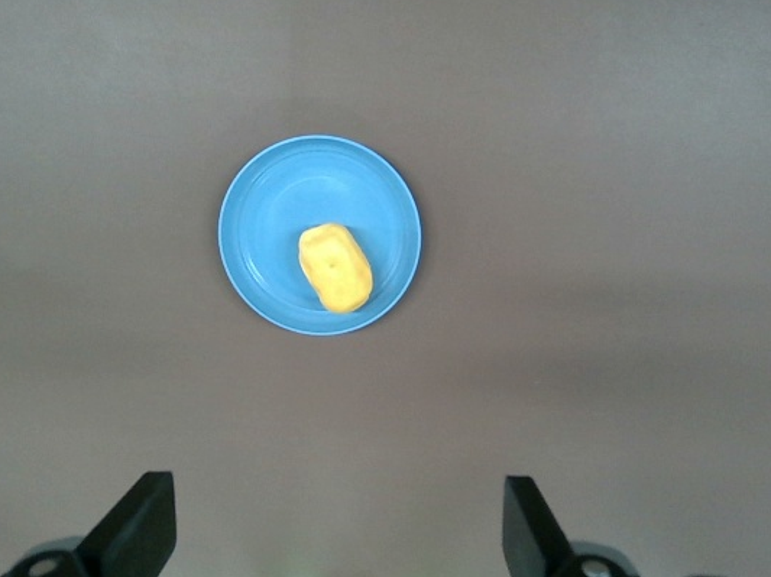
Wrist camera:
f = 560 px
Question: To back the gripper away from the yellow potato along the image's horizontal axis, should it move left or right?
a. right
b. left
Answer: a

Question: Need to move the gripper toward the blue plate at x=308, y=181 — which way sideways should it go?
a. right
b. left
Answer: b

